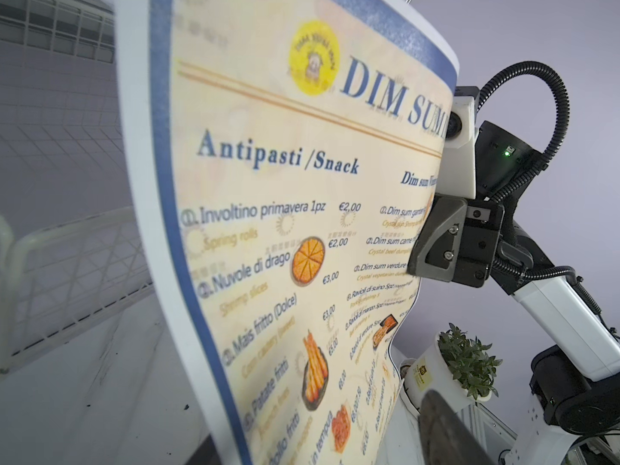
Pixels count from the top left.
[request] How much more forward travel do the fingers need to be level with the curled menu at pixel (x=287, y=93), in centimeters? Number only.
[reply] 2.2
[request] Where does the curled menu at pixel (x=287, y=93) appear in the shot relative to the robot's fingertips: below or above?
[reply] Above.
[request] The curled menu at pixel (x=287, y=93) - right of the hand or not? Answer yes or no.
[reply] No.
